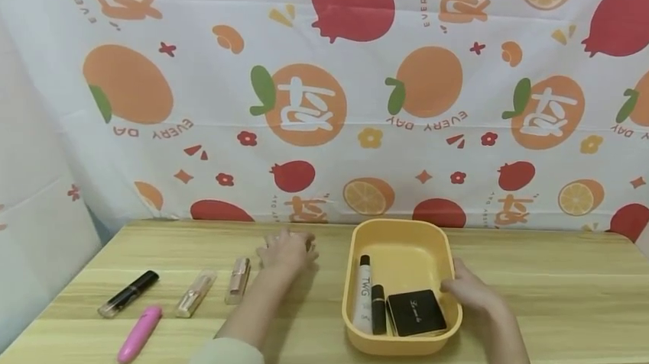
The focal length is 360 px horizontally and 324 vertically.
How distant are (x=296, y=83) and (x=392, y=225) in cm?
30.6

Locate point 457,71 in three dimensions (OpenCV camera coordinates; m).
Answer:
(0.206, -0.194, 0.527)

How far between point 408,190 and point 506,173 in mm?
195

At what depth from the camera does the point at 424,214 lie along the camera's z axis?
0.717 metres

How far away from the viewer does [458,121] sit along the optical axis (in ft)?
1.915

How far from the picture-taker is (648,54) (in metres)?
0.468

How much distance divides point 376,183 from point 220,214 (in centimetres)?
29.3

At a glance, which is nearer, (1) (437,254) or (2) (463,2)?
(2) (463,2)

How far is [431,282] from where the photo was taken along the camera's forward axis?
609 millimetres

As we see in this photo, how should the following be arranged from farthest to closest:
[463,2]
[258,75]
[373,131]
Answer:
[373,131]
[258,75]
[463,2]

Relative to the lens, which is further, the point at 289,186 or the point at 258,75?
the point at 289,186

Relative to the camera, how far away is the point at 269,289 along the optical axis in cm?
47.8

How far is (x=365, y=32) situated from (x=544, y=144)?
1.290 feet

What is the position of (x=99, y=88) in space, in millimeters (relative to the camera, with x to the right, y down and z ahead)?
(-306, -149, 583)

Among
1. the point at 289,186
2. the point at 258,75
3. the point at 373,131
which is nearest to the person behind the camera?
the point at 258,75

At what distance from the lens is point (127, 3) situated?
0.500 metres

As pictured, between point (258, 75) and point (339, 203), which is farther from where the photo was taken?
point (339, 203)

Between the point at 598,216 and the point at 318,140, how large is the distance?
0.620 meters

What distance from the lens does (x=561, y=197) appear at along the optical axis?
0.664 meters

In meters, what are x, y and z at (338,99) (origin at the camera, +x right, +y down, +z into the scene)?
(0.022, -0.146, 0.576)

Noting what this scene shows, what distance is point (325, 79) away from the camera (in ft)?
1.826

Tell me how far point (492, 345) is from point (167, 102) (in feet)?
1.910

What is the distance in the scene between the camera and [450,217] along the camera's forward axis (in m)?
0.717
